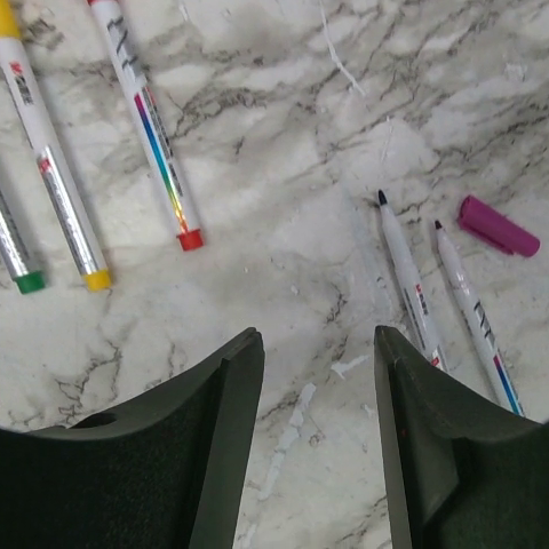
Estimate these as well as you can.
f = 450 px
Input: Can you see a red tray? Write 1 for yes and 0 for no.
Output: 0
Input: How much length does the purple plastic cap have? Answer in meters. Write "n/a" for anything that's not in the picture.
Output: 0.042
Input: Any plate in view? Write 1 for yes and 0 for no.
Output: 0
